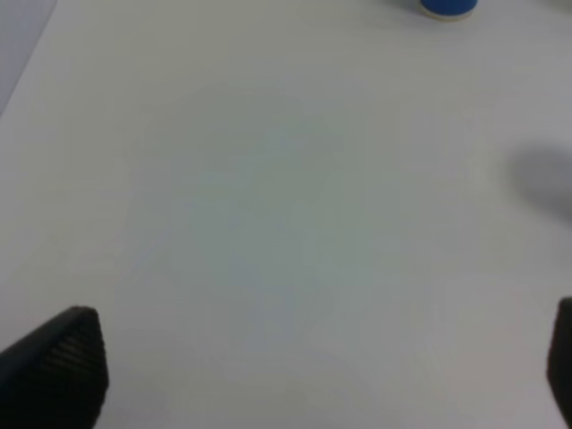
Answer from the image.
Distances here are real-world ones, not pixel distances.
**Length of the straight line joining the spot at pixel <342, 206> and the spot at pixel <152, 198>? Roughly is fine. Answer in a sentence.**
It's about 0.15 metres.

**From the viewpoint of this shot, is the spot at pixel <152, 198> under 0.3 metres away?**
No

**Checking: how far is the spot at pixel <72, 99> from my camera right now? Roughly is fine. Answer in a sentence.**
The spot at pixel <72, 99> sits about 0.48 metres away.

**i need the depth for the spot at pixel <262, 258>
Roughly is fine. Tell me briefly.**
Close to 0.39 metres.

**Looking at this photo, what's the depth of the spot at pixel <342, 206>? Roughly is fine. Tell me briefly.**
Close to 0.41 metres.

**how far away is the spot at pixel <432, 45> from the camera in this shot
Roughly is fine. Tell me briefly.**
0.51 metres from the camera.

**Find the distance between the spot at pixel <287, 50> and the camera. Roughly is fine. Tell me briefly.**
Depth: 0.51 metres.

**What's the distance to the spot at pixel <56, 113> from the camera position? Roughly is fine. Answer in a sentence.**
That's 0.47 metres.

